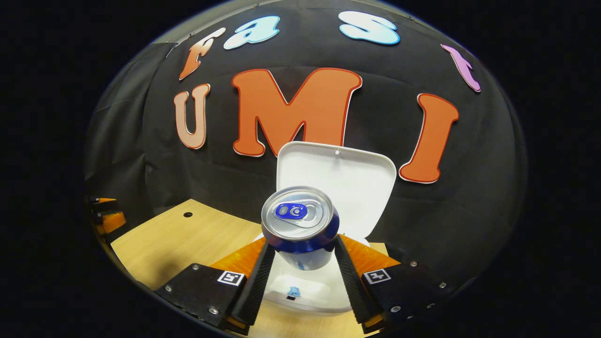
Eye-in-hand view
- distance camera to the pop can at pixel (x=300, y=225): 3.8 in
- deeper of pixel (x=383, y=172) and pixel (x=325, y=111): Pixel (x=325, y=111)
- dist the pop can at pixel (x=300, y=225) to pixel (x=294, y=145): 5.9 in
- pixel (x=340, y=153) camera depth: 7.8 in
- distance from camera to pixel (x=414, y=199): 14.3 in
